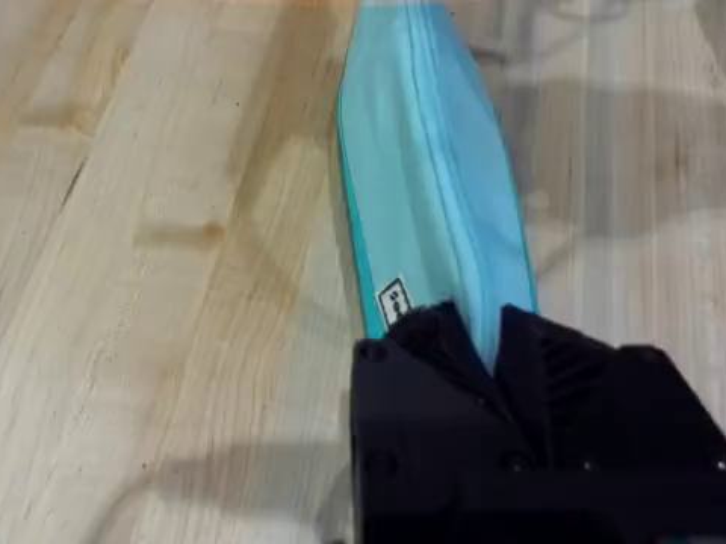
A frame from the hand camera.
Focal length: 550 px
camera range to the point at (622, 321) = 28.5 cm
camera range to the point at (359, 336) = 27.5 cm
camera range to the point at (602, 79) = 34.8 cm
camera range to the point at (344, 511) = 24.3 cm
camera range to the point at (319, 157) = 31.5 cm
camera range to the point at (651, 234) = 30.6 cm
